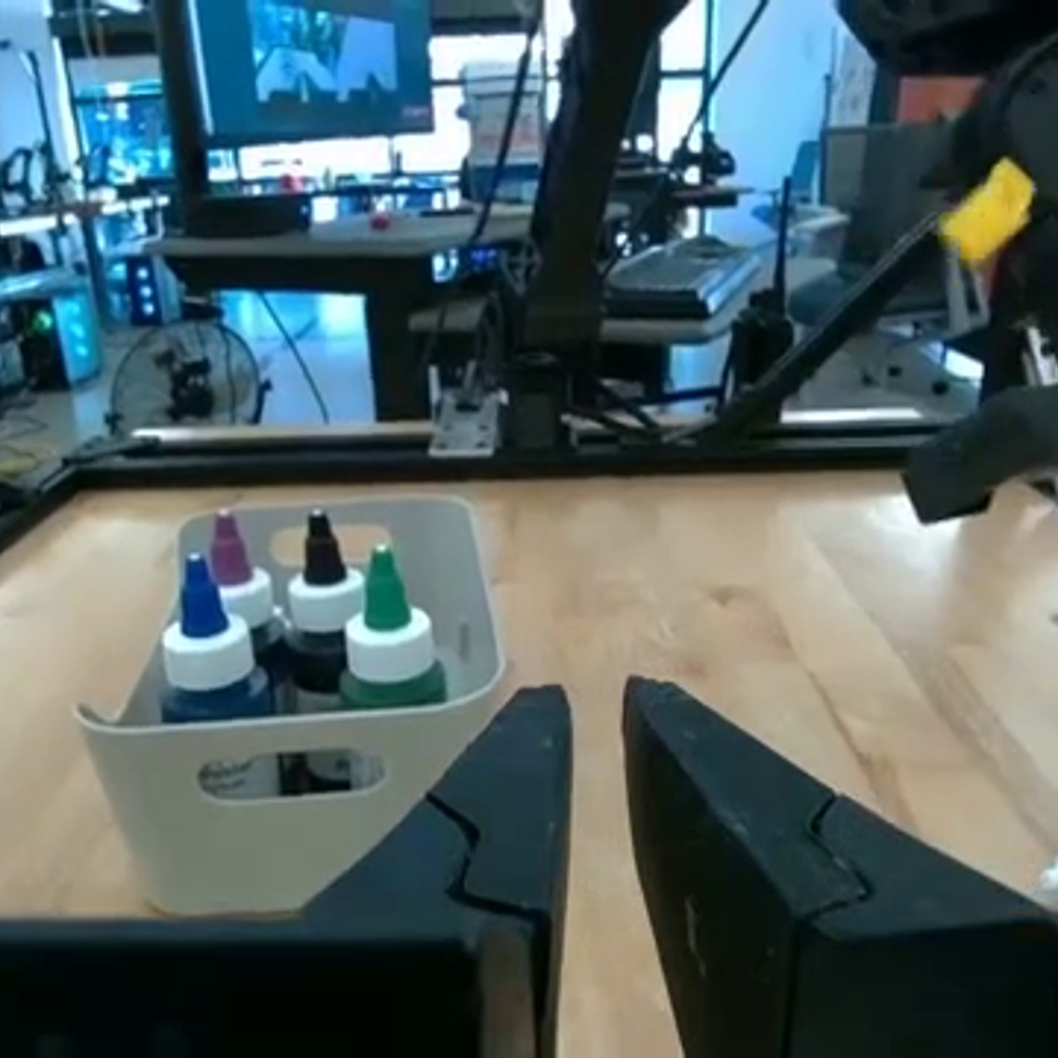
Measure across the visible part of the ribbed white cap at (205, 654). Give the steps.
Physical size ≈ 2.5 cm
Endpoints: (166, 661), (250, 648)
Size in pixels = √((250 − 166)² + (661 − 648)²) = 85 px
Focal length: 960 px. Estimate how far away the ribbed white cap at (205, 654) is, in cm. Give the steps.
Depth = focal length × physical size ÷ size in pixels = 960 × 2.5 ÷ 85 = 28.2 cm
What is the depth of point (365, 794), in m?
0.284
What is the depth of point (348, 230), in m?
1.203
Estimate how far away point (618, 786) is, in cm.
38.2
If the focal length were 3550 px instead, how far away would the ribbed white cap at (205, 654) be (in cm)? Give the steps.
Depth = focal length × physical size ÷ size in pixels = 3550 × 2.5 ÷ 85 = 104.4 cm
